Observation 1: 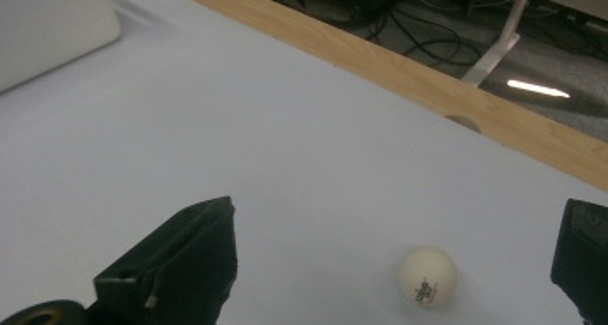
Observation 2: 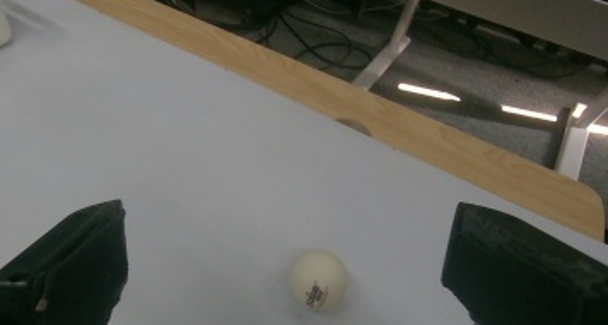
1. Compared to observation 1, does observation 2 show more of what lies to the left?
No.
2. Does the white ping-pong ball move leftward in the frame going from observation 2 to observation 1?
No.
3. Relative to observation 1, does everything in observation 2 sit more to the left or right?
Left.
